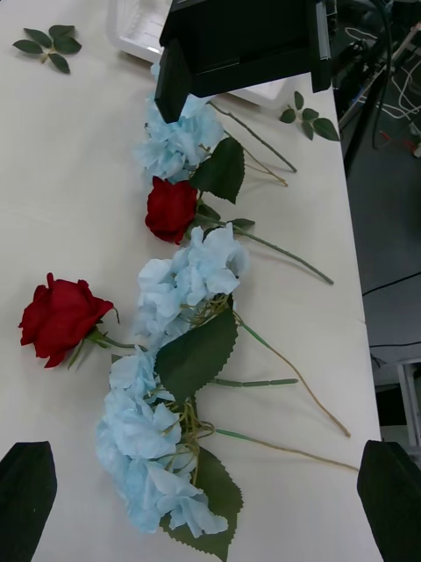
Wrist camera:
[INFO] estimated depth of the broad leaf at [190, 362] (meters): 0.313
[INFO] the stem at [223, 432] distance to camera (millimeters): 373
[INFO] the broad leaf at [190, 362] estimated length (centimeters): 8.4
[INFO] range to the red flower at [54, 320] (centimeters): 31.1
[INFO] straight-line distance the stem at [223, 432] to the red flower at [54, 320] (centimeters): 21.1
